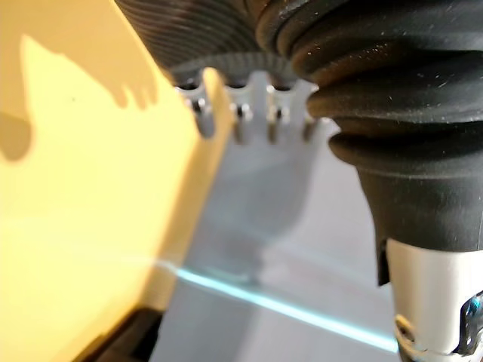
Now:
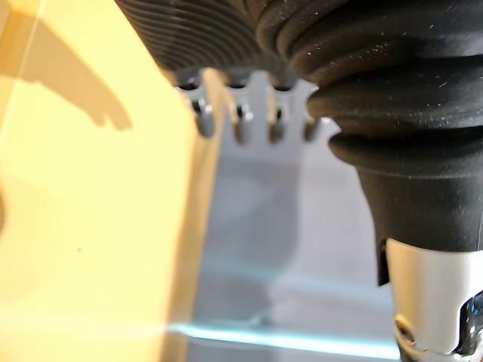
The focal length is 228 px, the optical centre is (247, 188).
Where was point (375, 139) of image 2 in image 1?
on the gripper
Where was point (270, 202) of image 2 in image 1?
[284, 166]
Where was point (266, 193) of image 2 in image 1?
[283, 155]
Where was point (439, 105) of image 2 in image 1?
on the gripper
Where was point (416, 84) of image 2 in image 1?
on the gripper
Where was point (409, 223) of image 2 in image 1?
on the gripper
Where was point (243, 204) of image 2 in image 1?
[256, 161]
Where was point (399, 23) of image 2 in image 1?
on the gripper
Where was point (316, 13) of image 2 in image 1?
on the gripper
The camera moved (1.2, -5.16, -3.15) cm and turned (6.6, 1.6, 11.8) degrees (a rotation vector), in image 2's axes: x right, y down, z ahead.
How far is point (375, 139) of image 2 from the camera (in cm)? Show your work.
In image 1: it moves with the camera, so can't triangulate
Estimated depth ~ 5.3 cm
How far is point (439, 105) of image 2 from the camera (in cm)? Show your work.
In image 1: it moves with the camera, so can't triangulate
Estimated depth ~ 4.1 cm
